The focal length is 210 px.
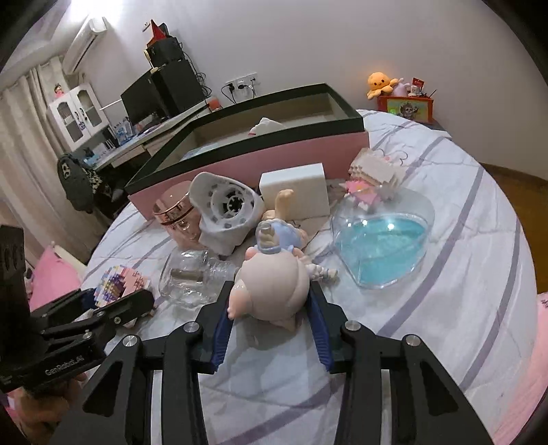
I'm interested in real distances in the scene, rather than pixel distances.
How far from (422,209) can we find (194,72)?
1.68m

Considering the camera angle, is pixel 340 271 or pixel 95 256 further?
pixel 95 256

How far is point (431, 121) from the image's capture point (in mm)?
791

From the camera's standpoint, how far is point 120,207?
1.56 meters

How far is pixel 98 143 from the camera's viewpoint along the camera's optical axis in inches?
66.16

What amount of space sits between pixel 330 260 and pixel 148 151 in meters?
1.43

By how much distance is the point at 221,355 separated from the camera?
0.241ft

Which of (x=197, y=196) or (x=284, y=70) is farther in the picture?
(x=284, y=70)

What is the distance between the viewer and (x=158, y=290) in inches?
6.29

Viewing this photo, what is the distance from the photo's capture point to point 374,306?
4.01 inches

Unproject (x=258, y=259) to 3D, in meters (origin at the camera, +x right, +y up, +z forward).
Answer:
(-0.006, -0.012, 0.104)

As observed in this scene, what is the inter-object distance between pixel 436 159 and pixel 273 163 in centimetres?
17.8

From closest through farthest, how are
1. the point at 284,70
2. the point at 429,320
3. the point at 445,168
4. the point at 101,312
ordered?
the point at 429,320 < the point at 101,312 < the point at 445,168 < the point at 284,70

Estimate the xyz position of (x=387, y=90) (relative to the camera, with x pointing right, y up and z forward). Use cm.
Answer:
(61.7, 75.9, 79.0)

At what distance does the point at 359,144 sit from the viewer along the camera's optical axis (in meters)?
0.16

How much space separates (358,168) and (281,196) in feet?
0.22

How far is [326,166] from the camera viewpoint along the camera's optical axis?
18.0 cm
